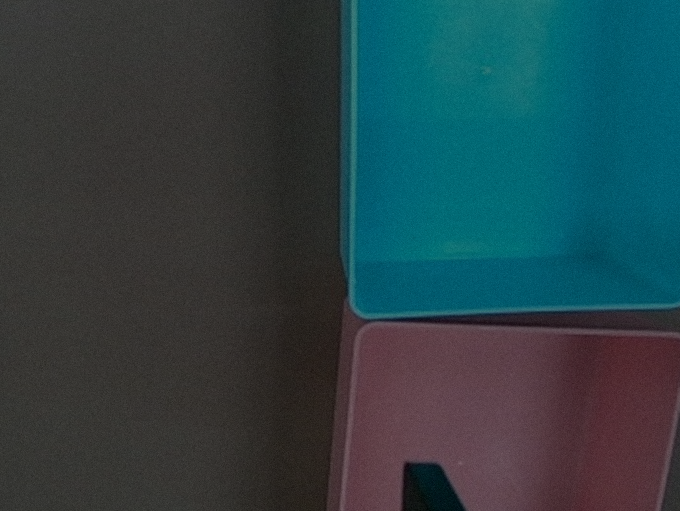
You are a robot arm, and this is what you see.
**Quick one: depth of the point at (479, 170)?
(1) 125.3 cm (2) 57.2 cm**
(2)

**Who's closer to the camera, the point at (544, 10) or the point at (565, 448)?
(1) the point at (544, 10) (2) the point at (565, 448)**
(1)

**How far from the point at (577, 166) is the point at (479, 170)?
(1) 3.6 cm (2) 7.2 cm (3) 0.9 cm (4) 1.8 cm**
(2)

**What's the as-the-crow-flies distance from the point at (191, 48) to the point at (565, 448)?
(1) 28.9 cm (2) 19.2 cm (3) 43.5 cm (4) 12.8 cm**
(3)

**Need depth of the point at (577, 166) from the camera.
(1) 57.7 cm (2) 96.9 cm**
(1)

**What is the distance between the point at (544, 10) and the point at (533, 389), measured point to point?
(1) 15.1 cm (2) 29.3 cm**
(2)

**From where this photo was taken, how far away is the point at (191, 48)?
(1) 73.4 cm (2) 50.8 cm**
(2)

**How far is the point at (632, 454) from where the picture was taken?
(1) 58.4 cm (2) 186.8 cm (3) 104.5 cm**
(1)

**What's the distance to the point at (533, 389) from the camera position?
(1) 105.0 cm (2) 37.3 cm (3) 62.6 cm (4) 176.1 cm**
(3)

